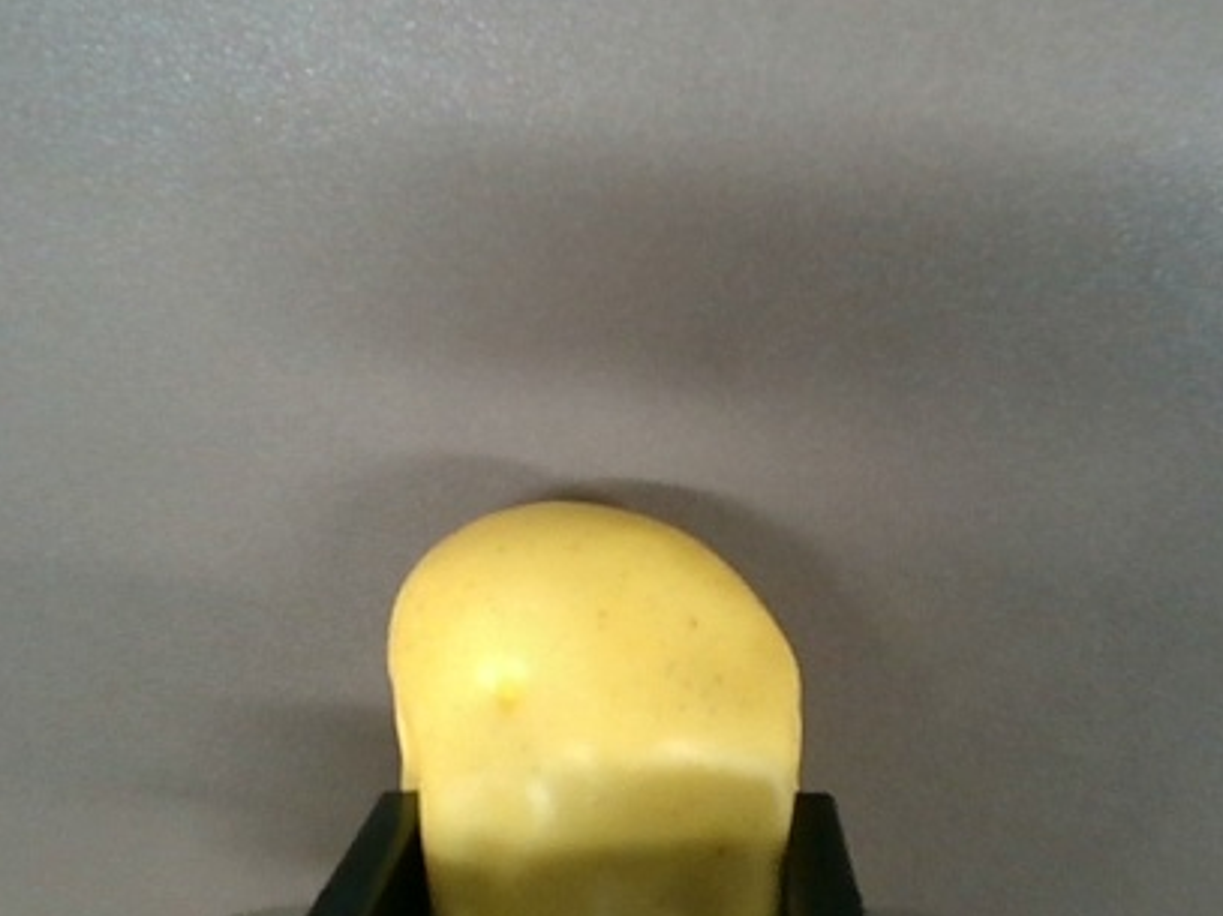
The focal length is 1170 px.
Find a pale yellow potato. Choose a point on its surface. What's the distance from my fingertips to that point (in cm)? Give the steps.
Where the fingertips would meet: pixel (606, 906), depth ≈ 16.4 cm
Pale yellow potato: pixel (599, 716), depth ≈ 12.9 cm
Forward = object depth - fingertip depth = 12.9 - 16.4 = -3.5 cm
Right of the fingertips ≈ 0.2 cm
Down from the fingertips ≈ -3.5 cm
Total distance = √(forward² + right² + down²) = √((-3.5)² + 0.2² + (-3.5)²) = 5.0 cm
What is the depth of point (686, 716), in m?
0.131
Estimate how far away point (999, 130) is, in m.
0.147
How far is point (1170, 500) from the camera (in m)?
0.161
